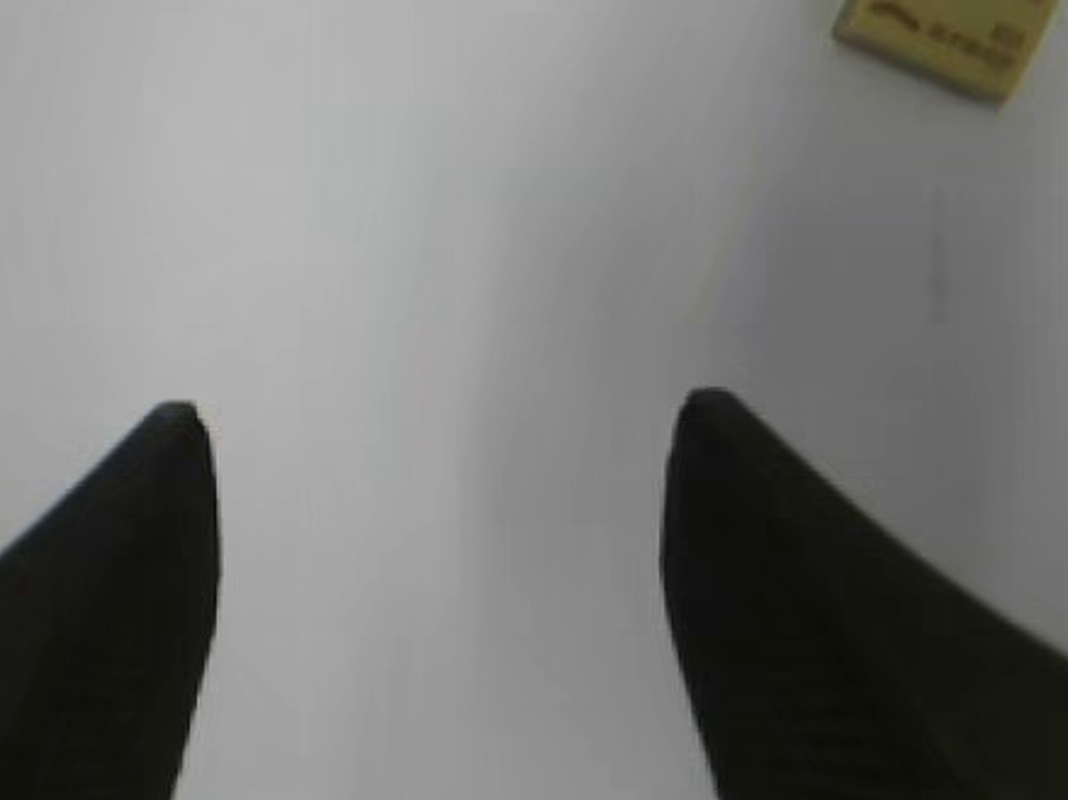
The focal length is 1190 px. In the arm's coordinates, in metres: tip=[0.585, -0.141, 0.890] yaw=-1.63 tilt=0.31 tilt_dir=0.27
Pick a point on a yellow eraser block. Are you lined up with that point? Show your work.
Yellow eraser block: at (937, 10)
Going straight down, the gripper lands at: (495, 300)
Gap right in the image: about 0.076 m
Gap up in the image: about 0.054 m
Image right, in the arm's axes = (cos(yaw), sin(yaw)) = (cos(-1.63), sin(-1.63)) = (-0.059, -0.998)
Image up, in the arm's axes = (-sin(yaw), cos(yaw)) = (0.998, -0.059)
Move = gap right * image right + gap up * image up = 0.076 * (-0.059, -0.998) + 0.054 * (0.998, -0.059) = (0.049, -0.079) m
New position = tip + move = (0.585, -0.141) + (0.049, -0.079) = (0.634, -0.220) m
Length of the move = sqrt(0.049^2 + (-0.079)^2) = 0.093 m
Lined up (within 0.02 m)? 0.093 >= 0.02, so no
